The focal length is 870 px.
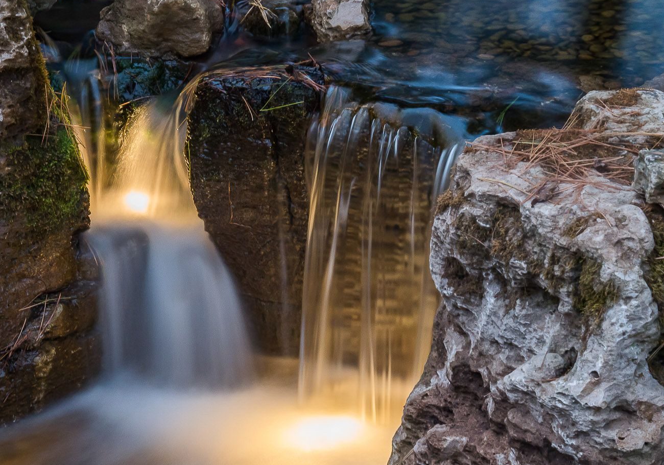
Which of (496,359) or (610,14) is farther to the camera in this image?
(610,14)

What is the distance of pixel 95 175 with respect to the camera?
492cm

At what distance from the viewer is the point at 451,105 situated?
4453 mm

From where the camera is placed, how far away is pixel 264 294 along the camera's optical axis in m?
4.66

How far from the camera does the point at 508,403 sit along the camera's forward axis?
243 cm

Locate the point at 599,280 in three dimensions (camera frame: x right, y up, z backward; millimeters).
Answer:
(669, -119, -2225)

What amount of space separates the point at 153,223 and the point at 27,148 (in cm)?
103

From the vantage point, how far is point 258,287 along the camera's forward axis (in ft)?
15.3

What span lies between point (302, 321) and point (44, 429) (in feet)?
4.61

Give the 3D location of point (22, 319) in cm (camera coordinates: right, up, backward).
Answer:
(-149, -42, -411)

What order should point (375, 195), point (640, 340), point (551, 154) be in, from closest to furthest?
1. point (640, 340)
2. point (551, 154)
3. point (375, 195)

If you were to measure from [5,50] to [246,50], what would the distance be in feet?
6.40

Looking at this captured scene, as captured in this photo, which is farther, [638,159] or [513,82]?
[513,82]

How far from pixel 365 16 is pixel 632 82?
1.62 metres

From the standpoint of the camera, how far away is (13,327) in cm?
408

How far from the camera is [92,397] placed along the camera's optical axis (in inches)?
174

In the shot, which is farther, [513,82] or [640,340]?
[513,82]

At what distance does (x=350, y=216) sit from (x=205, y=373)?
116cm

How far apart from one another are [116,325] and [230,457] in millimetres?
964

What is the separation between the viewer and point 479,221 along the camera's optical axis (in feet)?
8.17

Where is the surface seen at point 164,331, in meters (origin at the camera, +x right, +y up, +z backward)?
(-0.89, -0.53, -4.61)

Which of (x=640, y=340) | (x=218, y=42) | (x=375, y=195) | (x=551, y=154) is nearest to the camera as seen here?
(x=640, y=340)

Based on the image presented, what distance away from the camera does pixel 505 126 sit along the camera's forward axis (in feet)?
14.4
